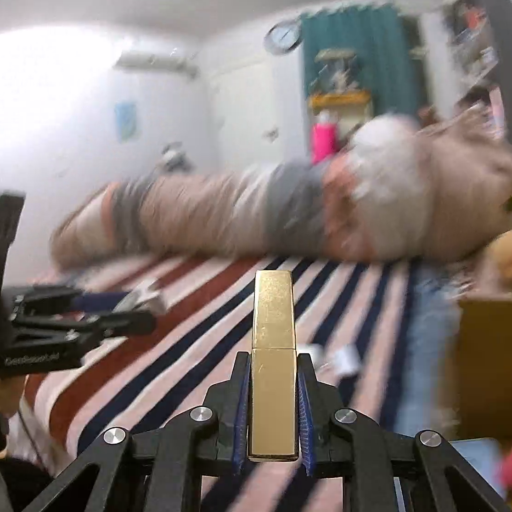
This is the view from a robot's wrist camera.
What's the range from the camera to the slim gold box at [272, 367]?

It's about 10.8 cm away.

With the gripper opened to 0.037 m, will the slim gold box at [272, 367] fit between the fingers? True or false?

true

